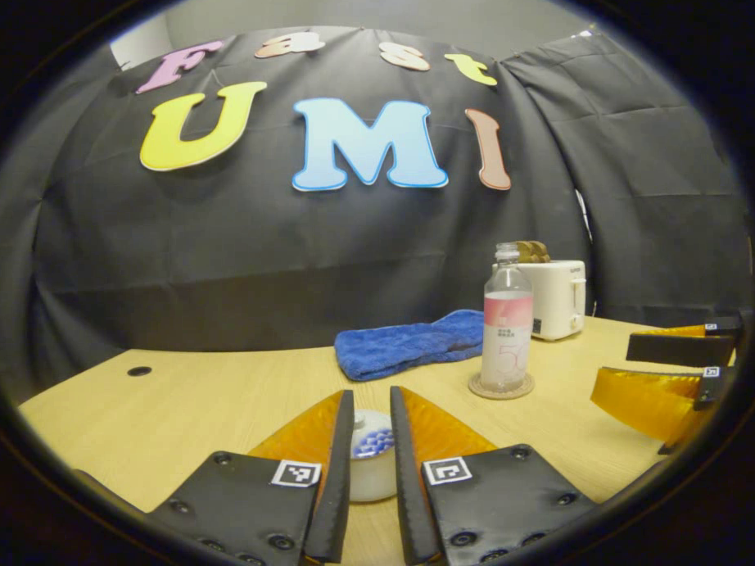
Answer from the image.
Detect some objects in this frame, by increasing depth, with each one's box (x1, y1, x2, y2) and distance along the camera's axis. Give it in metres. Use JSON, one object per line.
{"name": "glass bottle", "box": [481, 242, 533, 392], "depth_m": 0.270}
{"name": "white toaster", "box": [518, 260, 586, 341], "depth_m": 0.398}
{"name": "blue towel", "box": [334, 310, 483, 381], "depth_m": 0.416}
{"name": "blue letter M", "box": [292, 97, 448, 192], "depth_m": 0.584}

